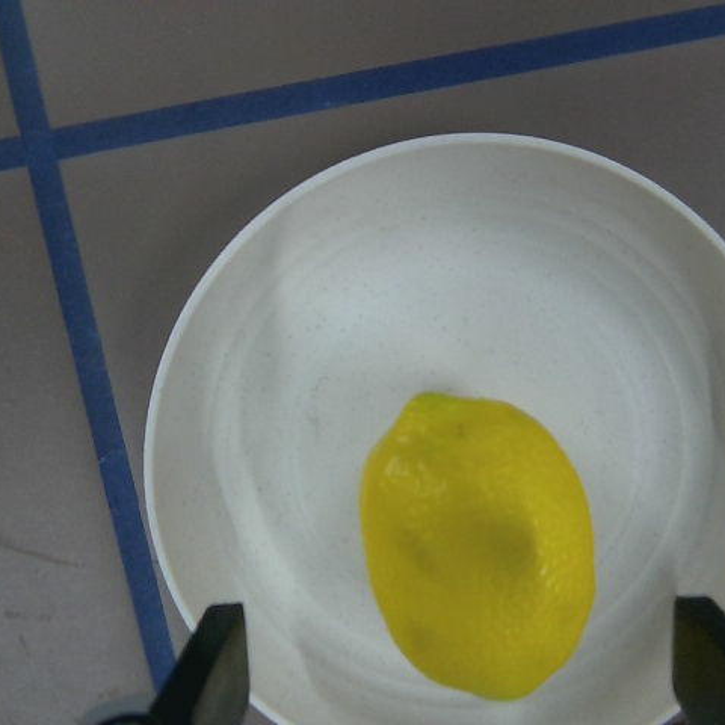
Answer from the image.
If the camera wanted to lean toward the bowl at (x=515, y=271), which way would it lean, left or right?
Right
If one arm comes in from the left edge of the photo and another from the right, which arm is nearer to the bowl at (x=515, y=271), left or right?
Right
